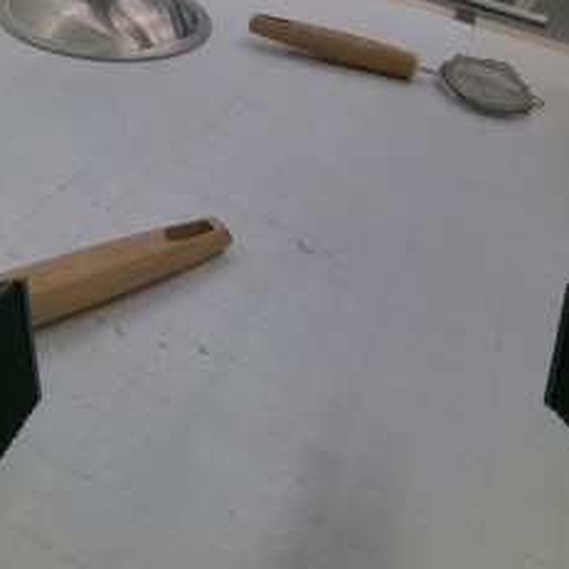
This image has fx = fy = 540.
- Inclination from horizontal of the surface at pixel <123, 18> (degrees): 7
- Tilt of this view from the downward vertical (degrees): 45
